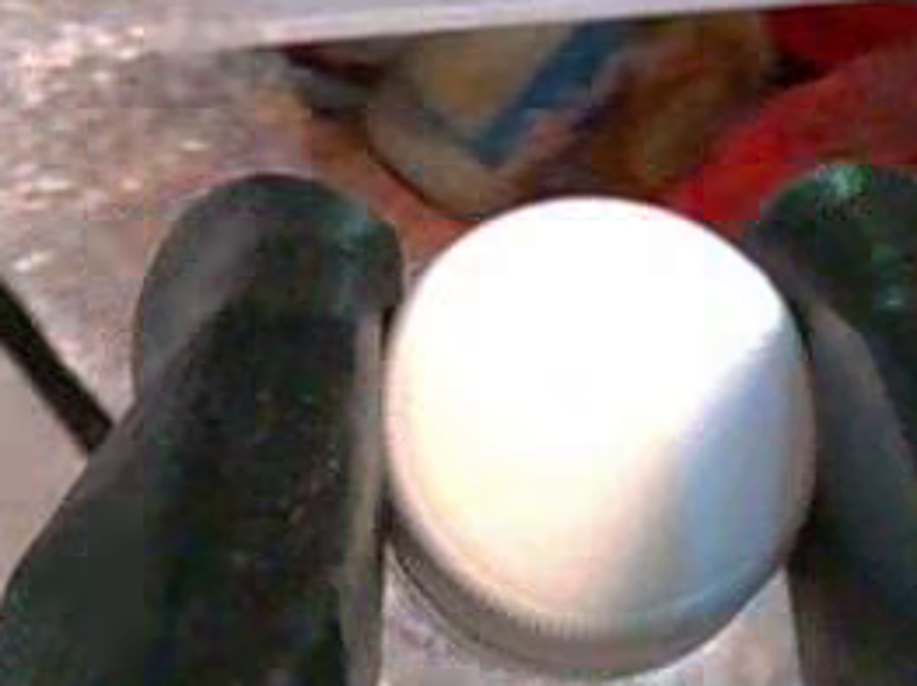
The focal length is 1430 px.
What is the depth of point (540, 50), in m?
0.562
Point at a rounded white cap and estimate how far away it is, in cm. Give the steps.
Position in the image: (600, 407)
Endpoints: (598, 201), (598, 673)
Size in the image = 673 - 201 = 472 px
Actual size ≈ 2.7 cm
Distance from the camera = focal length × actual size / size in the image = 1430 × 2.7 / 472 = 8.2 cm
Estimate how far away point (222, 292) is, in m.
0.080
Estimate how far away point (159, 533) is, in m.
0.063
